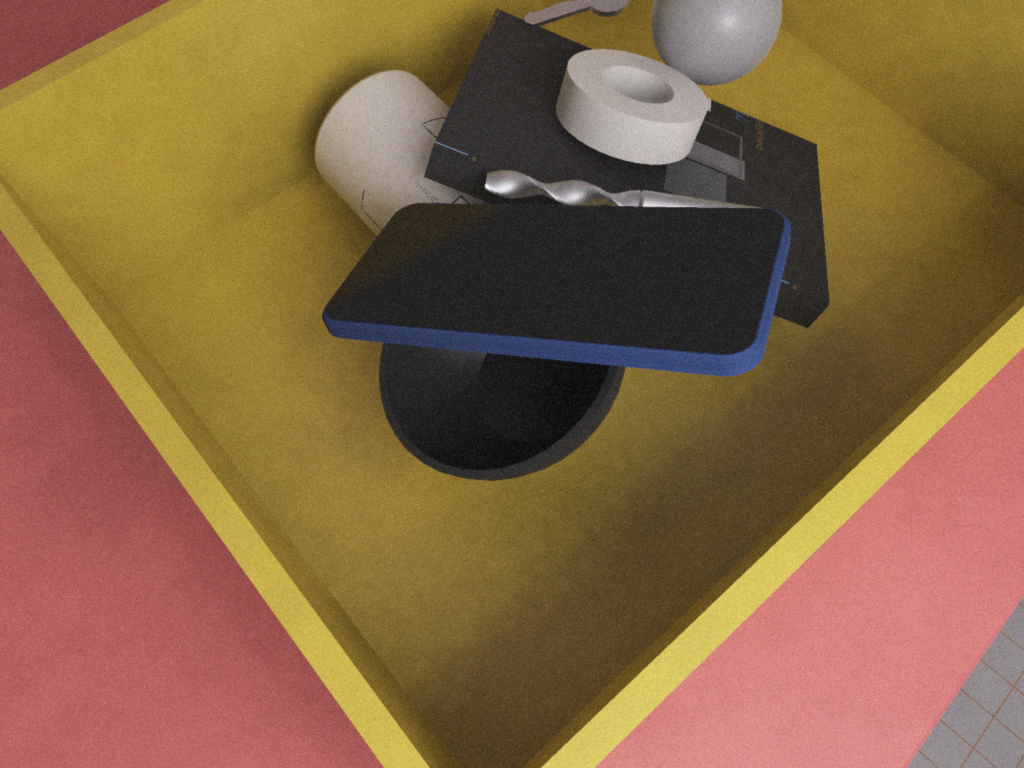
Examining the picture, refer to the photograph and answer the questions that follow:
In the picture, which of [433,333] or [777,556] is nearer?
[777,556]

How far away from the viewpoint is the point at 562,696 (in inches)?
12.49

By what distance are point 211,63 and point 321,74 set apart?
0.190 feet

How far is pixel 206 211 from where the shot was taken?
1.279 feet

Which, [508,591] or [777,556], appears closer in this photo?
[777,556]

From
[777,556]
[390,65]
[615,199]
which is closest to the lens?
[777,556]

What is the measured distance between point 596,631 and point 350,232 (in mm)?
225

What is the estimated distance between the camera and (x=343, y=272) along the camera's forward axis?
396mm

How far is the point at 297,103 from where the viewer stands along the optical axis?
0.379 meters

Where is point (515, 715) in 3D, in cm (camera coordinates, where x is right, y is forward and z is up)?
(0.1, 31.4, -12.9)

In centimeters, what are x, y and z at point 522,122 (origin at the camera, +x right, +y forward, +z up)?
(0.4, 34.2, 11.1)

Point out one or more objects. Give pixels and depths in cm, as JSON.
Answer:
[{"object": "phone", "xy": [572, 283], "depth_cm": 25.6}]

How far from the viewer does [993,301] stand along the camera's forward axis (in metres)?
0.392

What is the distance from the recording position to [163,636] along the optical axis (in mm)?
329

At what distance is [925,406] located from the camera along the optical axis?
0.242 meters

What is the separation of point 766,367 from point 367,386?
0.185m

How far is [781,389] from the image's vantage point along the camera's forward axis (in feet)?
1.220

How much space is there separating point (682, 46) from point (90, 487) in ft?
1.053
